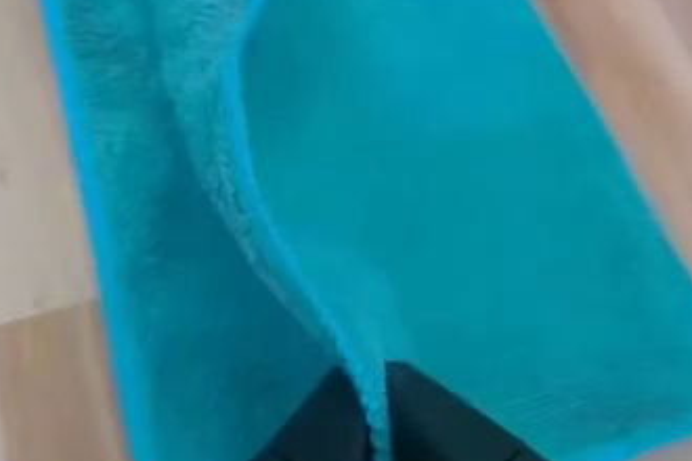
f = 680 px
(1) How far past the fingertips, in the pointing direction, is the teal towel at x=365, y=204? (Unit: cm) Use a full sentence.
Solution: Moving straight along its axis, the tool tip reaches the level of the teal towel at x=365, y=204 after 8.4 centimetres.
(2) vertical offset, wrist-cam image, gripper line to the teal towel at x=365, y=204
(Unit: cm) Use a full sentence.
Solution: In the tool frame, the up-or-down offset from the tool line to the teal towel at x=365, y=204 is 0.7 centimetres up.
